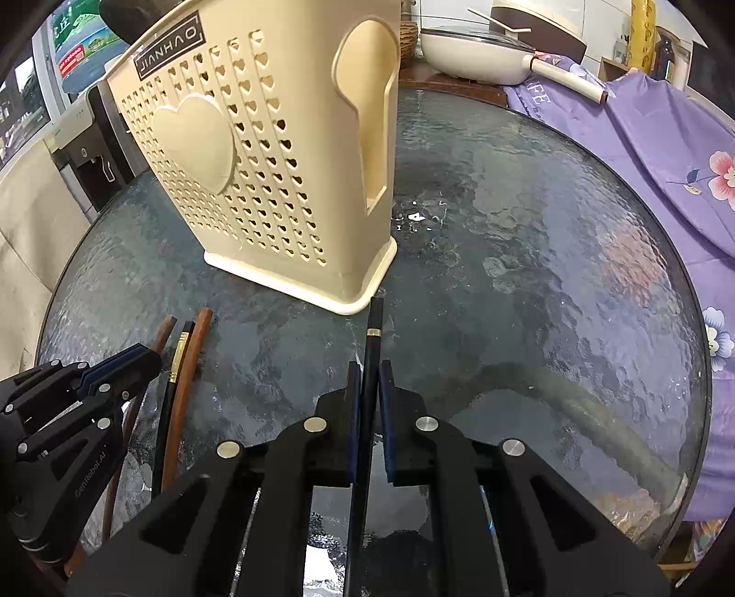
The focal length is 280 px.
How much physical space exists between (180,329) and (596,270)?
0.970 ft

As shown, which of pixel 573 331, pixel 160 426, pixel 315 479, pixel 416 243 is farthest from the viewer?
pixel 416 243

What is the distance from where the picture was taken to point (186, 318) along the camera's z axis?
159 mm

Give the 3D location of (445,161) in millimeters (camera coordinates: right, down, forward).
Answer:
(76, -131, 245)

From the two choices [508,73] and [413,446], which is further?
[508,73]

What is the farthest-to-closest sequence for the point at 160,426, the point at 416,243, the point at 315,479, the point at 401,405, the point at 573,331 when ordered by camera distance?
the point at 416,243 → the point at 573,331 → the point at 160,426 → the point at 401,405 → the point at 315,479

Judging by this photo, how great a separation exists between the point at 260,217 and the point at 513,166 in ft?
0.83

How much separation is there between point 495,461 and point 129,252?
327 mm

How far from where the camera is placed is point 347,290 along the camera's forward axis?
0.14 m

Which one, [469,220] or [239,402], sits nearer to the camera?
[239,402]

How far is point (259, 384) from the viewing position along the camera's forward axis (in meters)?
0.13

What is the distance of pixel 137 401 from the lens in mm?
110

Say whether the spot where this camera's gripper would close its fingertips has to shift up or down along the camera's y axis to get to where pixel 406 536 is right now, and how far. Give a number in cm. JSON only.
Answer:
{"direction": "down", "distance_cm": 6.6}

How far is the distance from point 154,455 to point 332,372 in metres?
0.12

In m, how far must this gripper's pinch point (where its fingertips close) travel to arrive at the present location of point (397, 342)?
0.02

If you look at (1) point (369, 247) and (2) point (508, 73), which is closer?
(1) point (369, 247)

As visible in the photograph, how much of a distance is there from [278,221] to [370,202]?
0.134 feet

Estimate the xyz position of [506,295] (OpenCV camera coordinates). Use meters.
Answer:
(0.083, 0.000, 0.153)

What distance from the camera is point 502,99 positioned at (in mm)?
443

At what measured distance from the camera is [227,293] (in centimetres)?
16.8

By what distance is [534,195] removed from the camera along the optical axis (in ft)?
0.69

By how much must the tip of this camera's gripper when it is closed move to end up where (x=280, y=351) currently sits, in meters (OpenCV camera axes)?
(-0.047, -0.007, 0.013)

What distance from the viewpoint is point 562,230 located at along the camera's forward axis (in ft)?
0.60

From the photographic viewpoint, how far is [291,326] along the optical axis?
0.15m

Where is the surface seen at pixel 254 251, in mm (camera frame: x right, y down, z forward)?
(-61, -24, 143)

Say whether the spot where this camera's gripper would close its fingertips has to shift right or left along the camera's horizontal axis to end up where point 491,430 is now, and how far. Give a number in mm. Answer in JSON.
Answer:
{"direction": "right", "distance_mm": 57}

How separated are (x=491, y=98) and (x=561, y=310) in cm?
54.3
